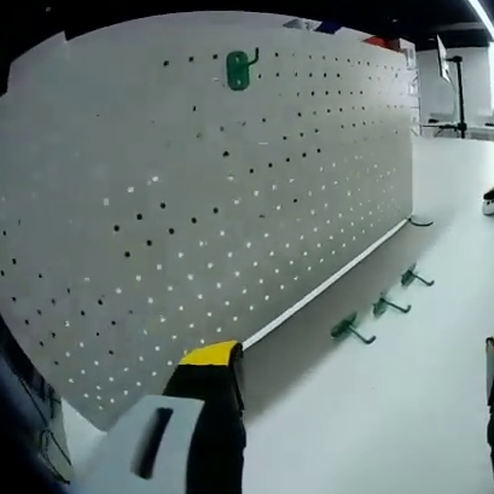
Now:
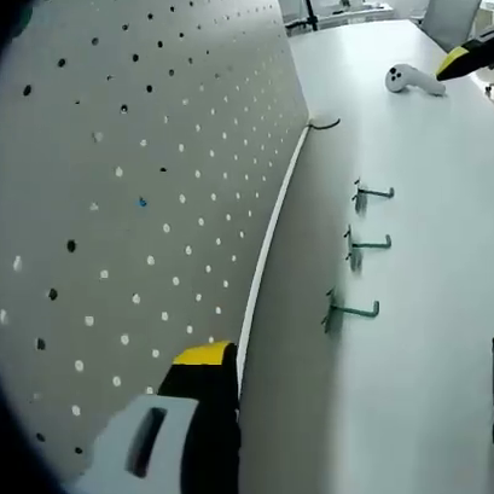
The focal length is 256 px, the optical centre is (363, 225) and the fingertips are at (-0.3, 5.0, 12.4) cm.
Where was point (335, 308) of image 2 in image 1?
[348, 327]
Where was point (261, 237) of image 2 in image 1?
[321, 280]
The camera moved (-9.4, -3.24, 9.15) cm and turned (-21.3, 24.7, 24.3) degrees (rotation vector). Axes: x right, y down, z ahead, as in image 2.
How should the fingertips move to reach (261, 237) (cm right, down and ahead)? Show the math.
Match in image 1: (321, 280)
Lens distortion: too large to triangulate
Depth by eye ≈ 26.0 cm
Right of the camera ≈ -11.0 cm
Down from the camera ≈ 1.3 cm
From the fingertips = (right, down, depth) − fingertips = (-11.0, 1.3, 26.0) − (-0.3, 5.0, 12.4) = (-10.7, -3.7, 13.6) cm
Between the fingers? no
